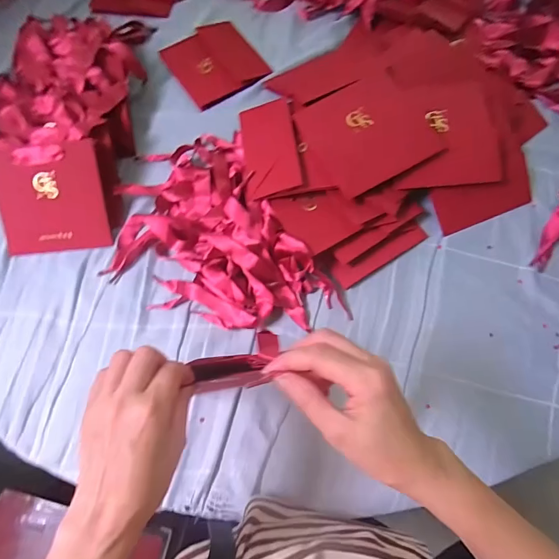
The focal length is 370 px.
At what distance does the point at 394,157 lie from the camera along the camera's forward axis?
1.518 feet

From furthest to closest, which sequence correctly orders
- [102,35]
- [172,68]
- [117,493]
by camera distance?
1. [172,68]
2. [102,35]
3. [117,493]

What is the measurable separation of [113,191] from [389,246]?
14.89 inches

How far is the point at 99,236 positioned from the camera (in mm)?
509

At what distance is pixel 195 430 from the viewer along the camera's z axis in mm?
434

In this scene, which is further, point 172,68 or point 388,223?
point 172,68

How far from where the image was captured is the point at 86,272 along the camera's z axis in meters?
0.494

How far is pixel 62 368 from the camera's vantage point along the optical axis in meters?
0.459

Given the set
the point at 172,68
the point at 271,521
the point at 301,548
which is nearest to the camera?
the point at 301,548

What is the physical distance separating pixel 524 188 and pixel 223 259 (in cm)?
41.7

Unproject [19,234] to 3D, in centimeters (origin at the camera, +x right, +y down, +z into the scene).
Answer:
(-34.6, -6.0, 49.5)

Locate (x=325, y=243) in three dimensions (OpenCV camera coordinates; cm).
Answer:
(5.7, -4.4, 45.6)

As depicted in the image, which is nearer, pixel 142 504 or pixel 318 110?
pixel 142 504

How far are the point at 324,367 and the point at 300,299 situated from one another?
22.7 cm

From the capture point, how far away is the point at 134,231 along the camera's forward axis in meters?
0.508

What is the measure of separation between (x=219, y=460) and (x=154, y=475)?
0.191 meters

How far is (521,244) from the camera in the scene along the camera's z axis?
49.4 centimetres

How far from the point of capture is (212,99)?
1.895 feet

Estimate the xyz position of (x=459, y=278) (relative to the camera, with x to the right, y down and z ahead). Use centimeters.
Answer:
(23.5, -0.1, 48.5)

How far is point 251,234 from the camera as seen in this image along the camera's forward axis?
459mm

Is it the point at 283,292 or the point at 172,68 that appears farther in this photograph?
the point at 172,68

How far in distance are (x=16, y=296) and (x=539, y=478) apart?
1.542 m

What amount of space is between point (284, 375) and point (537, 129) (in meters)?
0.549
